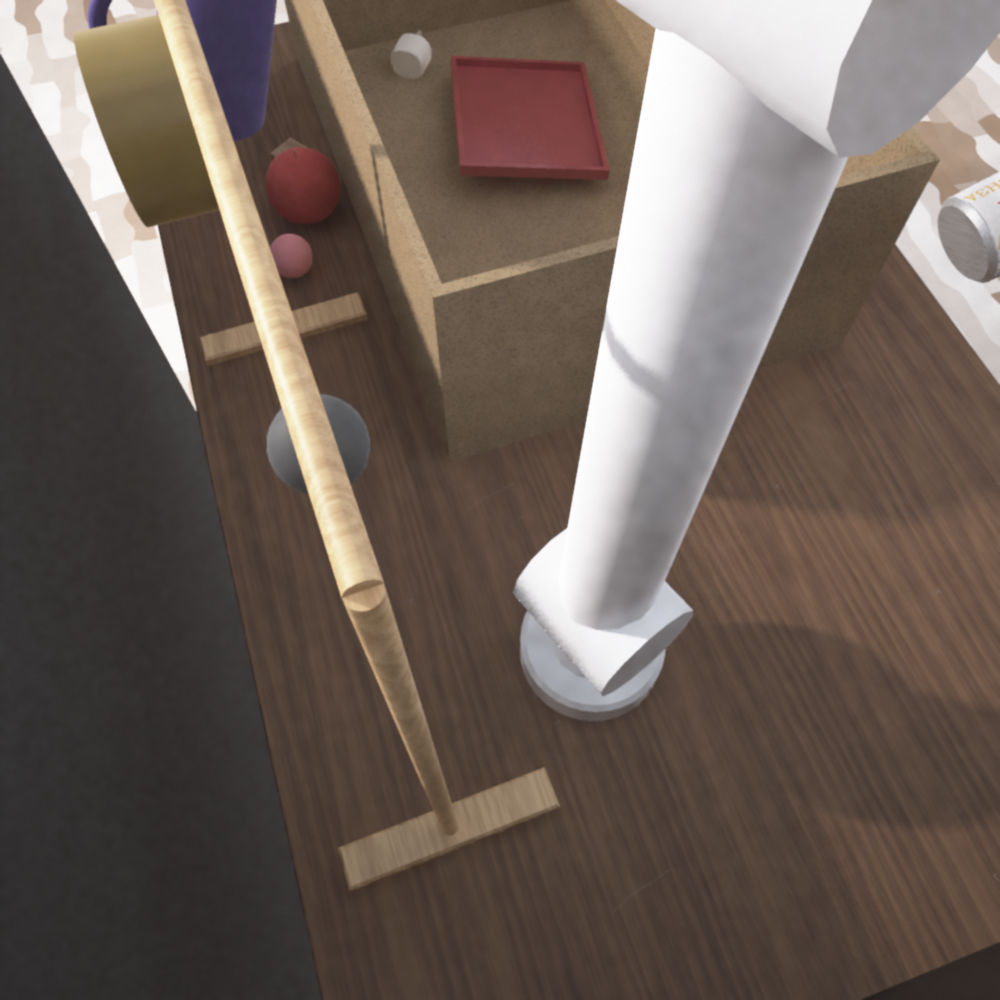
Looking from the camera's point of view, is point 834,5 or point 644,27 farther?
point 644,27

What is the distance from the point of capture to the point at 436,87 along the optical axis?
1037 millimetres

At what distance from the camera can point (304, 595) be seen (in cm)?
73.9

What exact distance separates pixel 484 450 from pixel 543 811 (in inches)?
12.48

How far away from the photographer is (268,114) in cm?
102.1

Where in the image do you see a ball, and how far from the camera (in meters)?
(291,255), 0.869 meters

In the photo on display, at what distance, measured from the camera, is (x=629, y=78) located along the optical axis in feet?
3.42

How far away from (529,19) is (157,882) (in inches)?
40.64

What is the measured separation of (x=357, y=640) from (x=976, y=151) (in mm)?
2022

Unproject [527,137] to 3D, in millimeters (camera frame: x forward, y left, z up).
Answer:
(961, -30, 393)

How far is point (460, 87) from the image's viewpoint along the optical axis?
3.288 feet

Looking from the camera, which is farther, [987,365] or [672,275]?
[987,365]

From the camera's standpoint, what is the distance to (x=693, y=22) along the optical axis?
0.22m

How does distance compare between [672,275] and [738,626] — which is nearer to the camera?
[672,275]

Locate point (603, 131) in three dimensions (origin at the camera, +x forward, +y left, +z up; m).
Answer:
(1.000, -0.117, 0.416)

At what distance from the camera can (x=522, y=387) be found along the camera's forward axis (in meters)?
0.74

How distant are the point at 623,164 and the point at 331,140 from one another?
320 mm

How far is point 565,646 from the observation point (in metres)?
0.60
